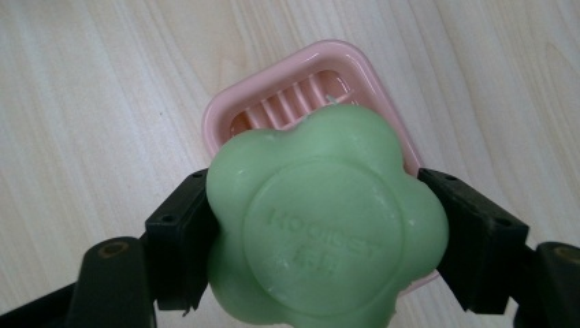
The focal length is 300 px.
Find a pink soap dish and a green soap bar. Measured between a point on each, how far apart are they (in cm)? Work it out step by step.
Pink soap dish: pixel (264, 93), depth ≈ 13.7 cm
Green soap bar: pixel (333, 222), depth ≈ 6.6 cm
Offset in the image plane ≈ 5.0 cm
Depth offset = 13.7 − 6.6 = 7.1 cm
Distance = √(offset in the image plane² + depth offset²) = √(5.0² + 7.1²) = 8.7 cm
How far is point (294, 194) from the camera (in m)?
0.066
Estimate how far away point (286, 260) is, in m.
0.067
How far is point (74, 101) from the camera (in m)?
0.168
